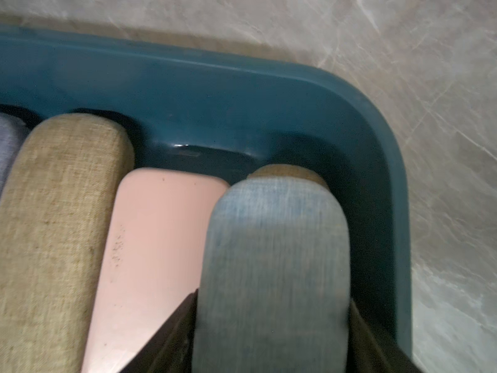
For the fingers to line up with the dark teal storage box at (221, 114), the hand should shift 3 cm left.
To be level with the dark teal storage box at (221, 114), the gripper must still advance 7 cm.
